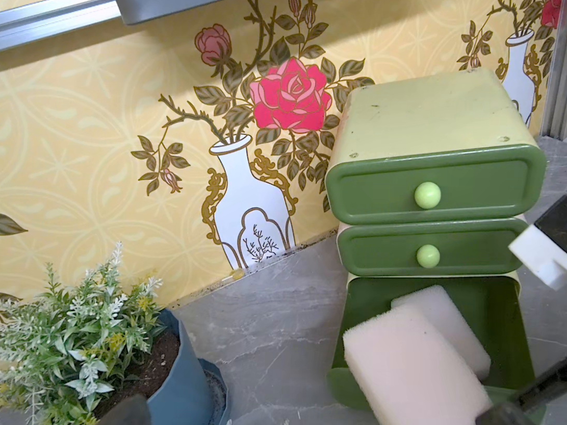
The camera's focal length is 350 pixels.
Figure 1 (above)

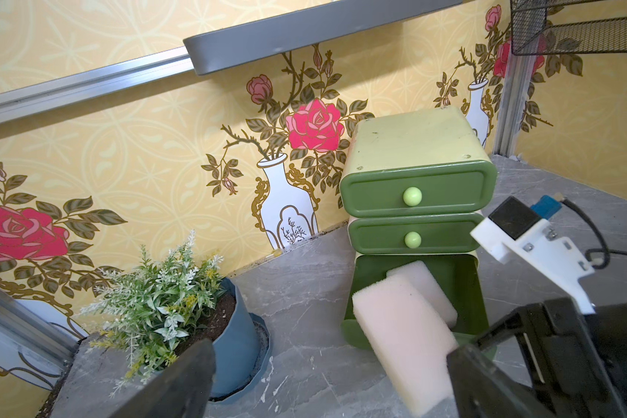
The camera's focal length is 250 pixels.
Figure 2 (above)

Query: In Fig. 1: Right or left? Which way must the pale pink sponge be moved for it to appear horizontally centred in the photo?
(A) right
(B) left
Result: B
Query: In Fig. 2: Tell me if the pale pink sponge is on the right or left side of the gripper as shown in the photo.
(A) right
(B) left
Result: A
